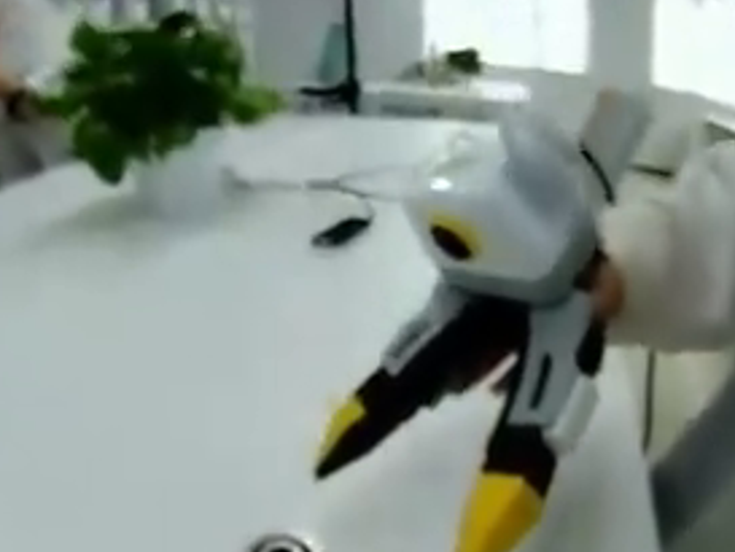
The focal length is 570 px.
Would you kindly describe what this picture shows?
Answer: The slightly blurred picture shows a white table in a bright room, with a leafy plant in a white pot, a small dark object near a cable, and a grey gripper with black and yellow fingers extending from the right beside a pale sleeve.
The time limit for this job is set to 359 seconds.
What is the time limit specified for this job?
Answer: 359 seconds
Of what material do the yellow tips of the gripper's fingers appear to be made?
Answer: Plastic or rubber, apparently
Which of the green plant at [149, 92] and pixel [6, 52] is the camera farther from?
Answer: pixel [6, 52]
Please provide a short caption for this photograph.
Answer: A grey, black and yellow two-fingered gripper is held over a white table with a potted plant on it.
Estimate depth: pixel [515, 440]. (Unit: cm)
Answer: 22.7
